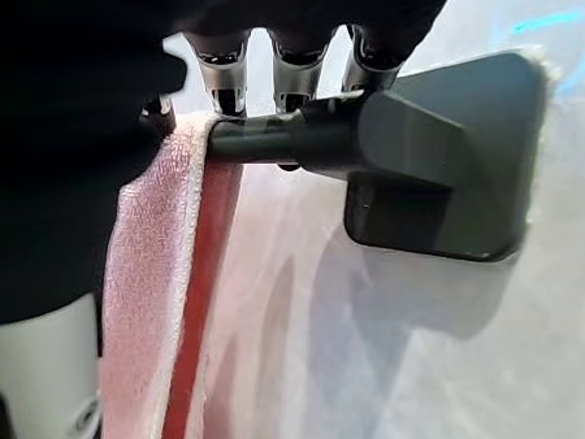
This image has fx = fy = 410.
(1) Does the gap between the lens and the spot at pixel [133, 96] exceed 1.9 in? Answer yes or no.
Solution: yes
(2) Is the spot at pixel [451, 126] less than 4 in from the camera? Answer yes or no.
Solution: no
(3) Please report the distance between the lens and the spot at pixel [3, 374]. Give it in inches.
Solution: It's about 2.4 in away.
